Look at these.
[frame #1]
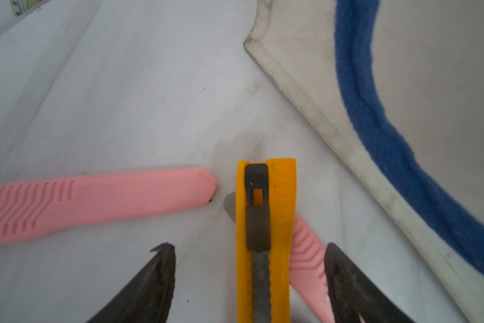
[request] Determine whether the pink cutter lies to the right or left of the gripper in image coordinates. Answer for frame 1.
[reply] Left
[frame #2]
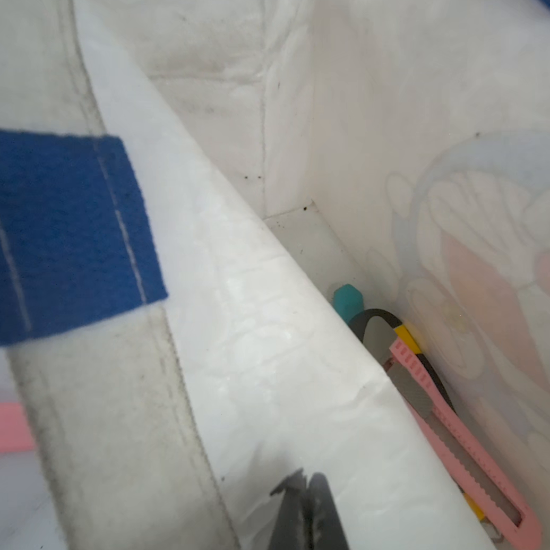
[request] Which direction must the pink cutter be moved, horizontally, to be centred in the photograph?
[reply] Left
